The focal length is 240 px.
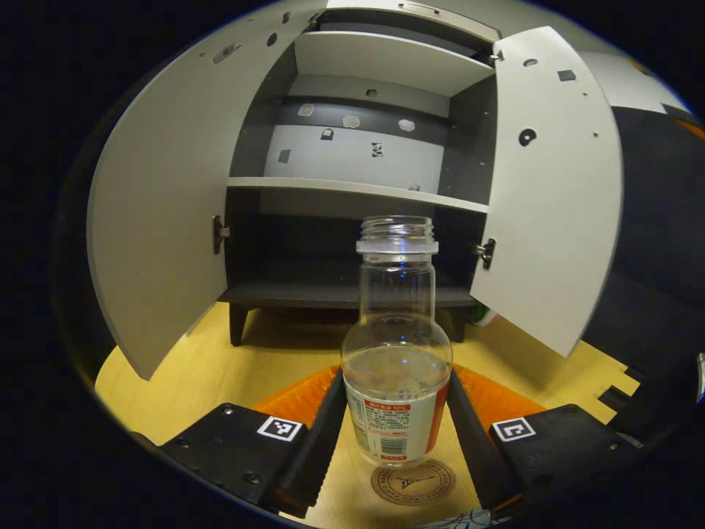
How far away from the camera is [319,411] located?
8.9cm

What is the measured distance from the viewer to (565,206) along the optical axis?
0.193 meters

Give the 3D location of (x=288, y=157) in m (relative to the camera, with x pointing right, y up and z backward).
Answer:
(-0.180, 0.315, -0.548)

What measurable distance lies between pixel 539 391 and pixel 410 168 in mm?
665

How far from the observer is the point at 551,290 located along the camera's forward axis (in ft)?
0.701

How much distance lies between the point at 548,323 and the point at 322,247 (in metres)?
0.541

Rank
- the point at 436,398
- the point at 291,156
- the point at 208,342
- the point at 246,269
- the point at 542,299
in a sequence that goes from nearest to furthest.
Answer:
1. the point at 436,398
2. the point at 542,299
3. the point at 208,342
4. the point at 246,269
5. the point at 291,156

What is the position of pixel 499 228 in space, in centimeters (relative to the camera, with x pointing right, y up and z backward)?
(23.9, 7.1, -32.8)

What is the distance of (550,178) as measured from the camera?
21.2 cm

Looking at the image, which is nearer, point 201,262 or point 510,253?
point 201,262

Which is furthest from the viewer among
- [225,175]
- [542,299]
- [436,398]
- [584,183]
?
[225,175]

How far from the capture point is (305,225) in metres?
0.602

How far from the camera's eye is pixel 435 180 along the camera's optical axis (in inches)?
23.59

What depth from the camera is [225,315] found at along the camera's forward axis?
50.0cm

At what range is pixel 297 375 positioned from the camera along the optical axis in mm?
332

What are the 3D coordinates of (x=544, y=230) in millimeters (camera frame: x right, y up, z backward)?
(249, 54, -230)

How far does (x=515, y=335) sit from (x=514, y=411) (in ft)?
1.615

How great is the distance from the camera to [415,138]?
55.7 cm

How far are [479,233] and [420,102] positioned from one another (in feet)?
1.652

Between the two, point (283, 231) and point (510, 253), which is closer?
point (510, 253)

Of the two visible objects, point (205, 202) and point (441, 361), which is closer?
point (441, 361)

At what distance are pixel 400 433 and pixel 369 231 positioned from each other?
126 mm

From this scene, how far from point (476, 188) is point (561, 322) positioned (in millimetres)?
353
